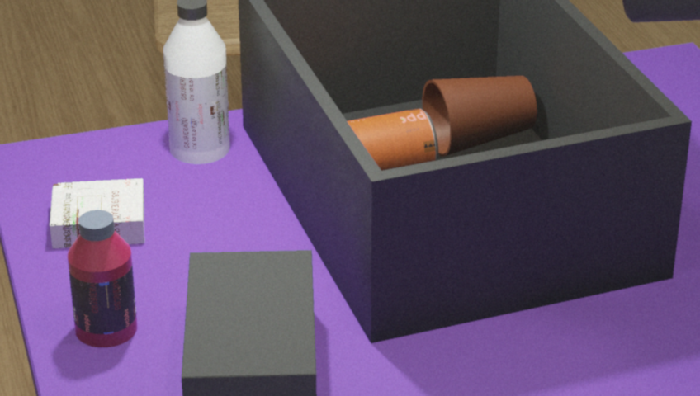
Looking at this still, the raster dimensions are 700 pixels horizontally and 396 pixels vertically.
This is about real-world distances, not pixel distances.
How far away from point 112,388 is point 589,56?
56.1 cm

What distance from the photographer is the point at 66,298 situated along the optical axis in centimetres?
161.5

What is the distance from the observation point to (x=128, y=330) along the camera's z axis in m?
1.56

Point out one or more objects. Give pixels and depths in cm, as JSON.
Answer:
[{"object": "box", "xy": [249, 324], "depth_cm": 146.6}]

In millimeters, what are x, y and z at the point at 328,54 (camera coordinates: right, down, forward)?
(-22, -151, 1847)

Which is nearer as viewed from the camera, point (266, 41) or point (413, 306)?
point (413, 306)

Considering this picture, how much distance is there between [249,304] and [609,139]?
13.52 inches

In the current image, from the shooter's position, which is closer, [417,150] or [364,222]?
[364,222]

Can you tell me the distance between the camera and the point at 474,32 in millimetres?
1895

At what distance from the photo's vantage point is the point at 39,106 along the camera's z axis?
3.54 m

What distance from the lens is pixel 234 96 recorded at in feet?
11.70

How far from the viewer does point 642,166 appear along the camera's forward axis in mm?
1557

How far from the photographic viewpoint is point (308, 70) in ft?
5.34

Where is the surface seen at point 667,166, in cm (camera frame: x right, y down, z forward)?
(28.3, -2.8, 156.6)

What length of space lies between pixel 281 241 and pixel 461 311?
21.2 cm

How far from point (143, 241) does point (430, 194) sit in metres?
0.33

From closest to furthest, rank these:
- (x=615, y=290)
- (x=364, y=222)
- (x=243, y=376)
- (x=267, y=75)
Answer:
(x=243, y=376), (x=364, y=222), (x=615, y=290), (x=267, y=75)

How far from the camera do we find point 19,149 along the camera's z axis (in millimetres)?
1836
